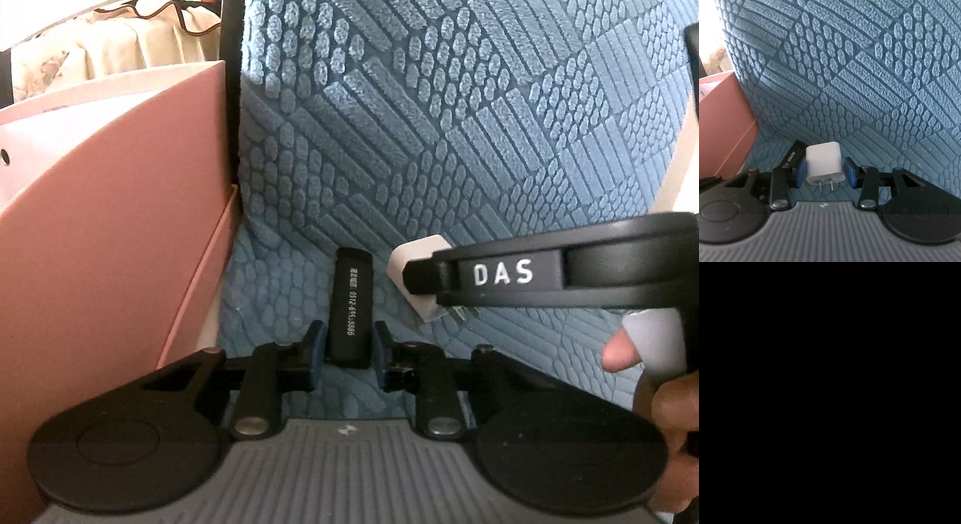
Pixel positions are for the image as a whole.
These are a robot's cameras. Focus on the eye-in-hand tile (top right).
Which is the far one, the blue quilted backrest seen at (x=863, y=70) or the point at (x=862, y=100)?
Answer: The point at (x=862, y=100) is deeper.
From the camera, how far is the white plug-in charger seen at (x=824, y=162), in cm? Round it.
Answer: Estimated at 13 cm.
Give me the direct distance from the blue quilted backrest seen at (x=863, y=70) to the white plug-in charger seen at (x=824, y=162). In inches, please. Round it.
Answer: Around 3 in, point to point.
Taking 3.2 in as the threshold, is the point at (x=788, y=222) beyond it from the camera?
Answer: No
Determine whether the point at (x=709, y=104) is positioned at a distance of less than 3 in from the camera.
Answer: No
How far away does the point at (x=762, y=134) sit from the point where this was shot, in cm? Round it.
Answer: It's roughly 22 cm from the lens.
